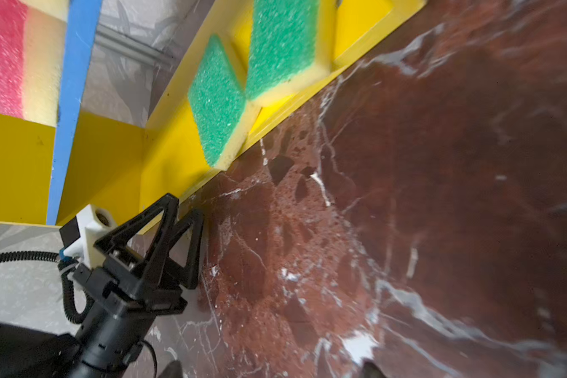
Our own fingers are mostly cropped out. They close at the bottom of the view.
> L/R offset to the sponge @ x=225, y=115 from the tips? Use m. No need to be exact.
Roughly 0.03 meters to the left for the sponge @ x=225, y=115.
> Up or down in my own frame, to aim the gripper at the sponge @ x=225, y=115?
For pointing at the sponge @ x=225, y=115, the required vertical shift in the tool frame is up.
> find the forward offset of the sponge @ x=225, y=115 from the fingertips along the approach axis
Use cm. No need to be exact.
Approx. 19 centimeters.
